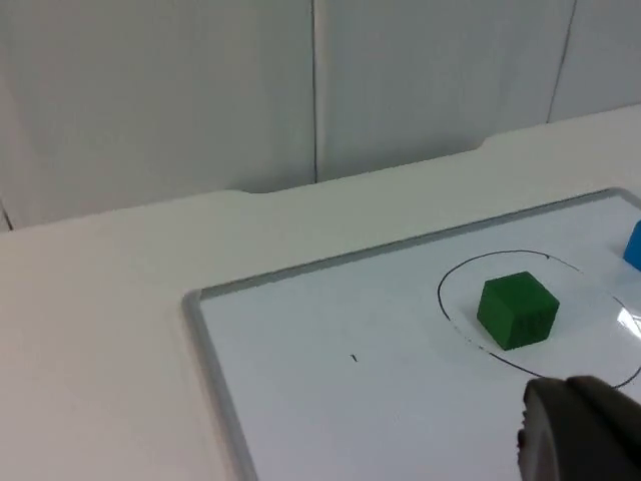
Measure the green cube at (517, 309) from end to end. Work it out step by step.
Physical size ~ 7.5 cm
Opposite edges: (479, 319), (557, 300)
Size in the image = sqrt((557 - 479)**2 + (319 - 300)**2) = 80 px
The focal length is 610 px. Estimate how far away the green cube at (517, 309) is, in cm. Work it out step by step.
Distance = focal length * physical size / size in the image = 610 * 7.5 / 80 = 57.2 cm
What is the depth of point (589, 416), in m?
0.099
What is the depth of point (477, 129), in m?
0.952
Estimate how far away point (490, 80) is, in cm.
90.2
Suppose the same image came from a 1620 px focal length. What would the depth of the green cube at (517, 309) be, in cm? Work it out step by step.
Distance = focal length * physical size / size in the image = 1620 * 7.5 / 80 = 151.9 cm
